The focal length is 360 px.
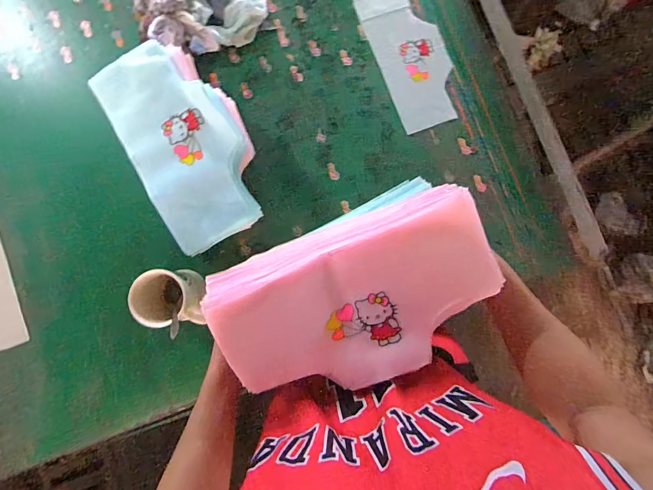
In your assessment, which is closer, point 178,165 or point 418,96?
point 178,165

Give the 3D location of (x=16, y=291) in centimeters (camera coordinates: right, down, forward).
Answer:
(-55.8, 8.3, 64.4)

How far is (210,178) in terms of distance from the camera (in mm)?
563

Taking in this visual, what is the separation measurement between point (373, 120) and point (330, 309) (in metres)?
0.411

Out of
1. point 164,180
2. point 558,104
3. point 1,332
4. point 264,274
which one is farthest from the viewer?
point 558,104

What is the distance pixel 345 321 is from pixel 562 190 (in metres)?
0.529

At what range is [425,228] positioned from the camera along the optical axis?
408mm

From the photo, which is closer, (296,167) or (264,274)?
(264,274)

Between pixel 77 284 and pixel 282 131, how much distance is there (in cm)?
47.3

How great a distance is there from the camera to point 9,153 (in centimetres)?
66.4

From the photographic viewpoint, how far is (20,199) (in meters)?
0.657

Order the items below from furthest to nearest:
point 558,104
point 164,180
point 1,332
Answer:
point 558,104, point 1,332, point 164,180

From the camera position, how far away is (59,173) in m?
0.666

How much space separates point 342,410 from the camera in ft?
1.405

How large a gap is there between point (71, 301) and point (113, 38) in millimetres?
507

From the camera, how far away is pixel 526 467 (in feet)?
0.873

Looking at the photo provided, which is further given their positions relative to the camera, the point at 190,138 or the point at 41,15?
the point at 41,15

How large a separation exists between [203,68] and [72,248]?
1.368 feet

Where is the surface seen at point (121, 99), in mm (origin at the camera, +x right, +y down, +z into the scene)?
(-320, -228, 559)

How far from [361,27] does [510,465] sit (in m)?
0.730

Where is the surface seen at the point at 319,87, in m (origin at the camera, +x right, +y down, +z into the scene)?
(-0.013, -0.303, 0.688)

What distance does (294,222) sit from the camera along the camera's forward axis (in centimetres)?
66.3

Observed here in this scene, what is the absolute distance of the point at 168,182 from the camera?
0.558 metres
